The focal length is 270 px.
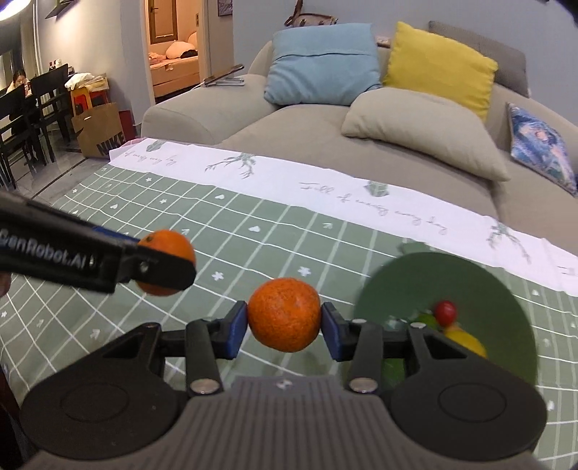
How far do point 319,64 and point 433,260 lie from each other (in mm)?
891

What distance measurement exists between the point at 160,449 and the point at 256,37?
63.16 inches

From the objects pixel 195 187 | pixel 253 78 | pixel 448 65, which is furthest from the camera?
pixel 253 78

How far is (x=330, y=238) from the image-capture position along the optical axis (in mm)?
375

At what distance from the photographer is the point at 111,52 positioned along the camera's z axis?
55.56 inches

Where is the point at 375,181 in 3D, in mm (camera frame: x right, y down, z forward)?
(178, -122, 501)

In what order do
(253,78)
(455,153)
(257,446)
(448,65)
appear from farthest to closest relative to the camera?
(253,78), (448,65), (455,153), (257,446)

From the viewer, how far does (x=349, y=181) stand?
1.624 feet

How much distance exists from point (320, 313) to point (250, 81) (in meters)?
1.04

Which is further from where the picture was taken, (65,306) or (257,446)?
(65,306)

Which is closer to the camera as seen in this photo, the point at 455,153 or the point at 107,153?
the point at 455,153

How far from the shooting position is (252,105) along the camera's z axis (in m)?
0.83

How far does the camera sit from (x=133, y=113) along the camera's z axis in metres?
1.79

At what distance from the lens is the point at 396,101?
63.0 centimetres

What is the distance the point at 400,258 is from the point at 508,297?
5.19 inches

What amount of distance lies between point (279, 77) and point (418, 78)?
1.698 feet

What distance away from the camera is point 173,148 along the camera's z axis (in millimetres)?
613

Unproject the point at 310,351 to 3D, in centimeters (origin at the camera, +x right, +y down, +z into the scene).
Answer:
(2.6, 10.6, 25.3)

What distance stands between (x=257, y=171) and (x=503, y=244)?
49.3 cm

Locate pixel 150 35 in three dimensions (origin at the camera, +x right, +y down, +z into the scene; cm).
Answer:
(-227.3, -352.6, 312.8)

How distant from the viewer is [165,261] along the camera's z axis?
0.12 metres

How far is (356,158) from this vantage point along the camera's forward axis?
0.56 meters

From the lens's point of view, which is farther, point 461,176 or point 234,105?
point 234,105
